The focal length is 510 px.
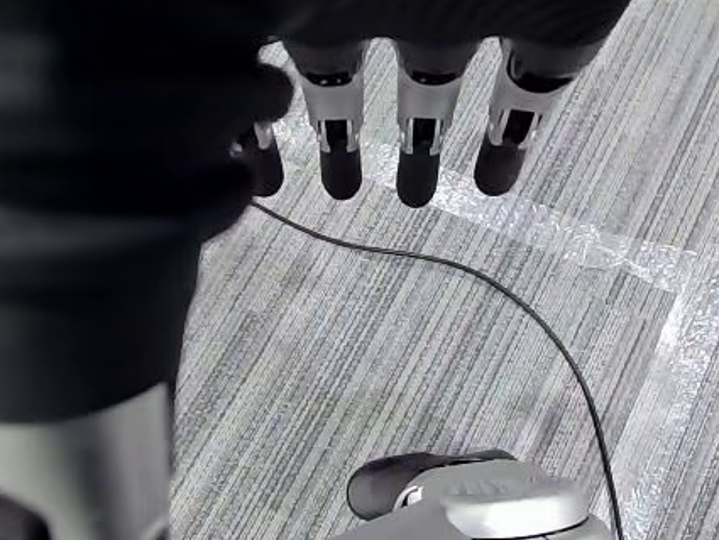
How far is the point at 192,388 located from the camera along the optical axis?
2.032ft

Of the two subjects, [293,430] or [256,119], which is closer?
[256,119]

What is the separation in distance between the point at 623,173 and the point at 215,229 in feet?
2.356

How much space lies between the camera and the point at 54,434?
0.067m

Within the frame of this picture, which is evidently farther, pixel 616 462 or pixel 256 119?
pixel 616 462

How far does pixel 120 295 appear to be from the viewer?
0.213ft

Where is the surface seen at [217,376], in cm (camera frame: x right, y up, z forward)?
(-17.7, -13.3, 62.2)

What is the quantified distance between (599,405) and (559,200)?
25.9 centimetres

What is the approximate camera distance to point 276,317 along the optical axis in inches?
25.25

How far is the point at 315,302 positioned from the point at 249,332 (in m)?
0.092

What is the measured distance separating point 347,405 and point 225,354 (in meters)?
0.165

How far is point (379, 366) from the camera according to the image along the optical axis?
61.5cm

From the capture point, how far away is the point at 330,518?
0.567 m

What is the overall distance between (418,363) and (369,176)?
259 millimetres

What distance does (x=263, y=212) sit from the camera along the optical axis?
0.689 m

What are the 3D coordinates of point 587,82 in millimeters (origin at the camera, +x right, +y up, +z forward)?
(313, 257, 725)

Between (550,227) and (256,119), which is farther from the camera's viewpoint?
(550,227)

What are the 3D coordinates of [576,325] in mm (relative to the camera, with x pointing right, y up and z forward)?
(260, -68, 619)

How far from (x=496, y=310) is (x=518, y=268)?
0.062m

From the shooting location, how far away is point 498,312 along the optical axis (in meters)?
0.628

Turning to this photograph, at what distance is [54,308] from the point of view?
0.061 meters
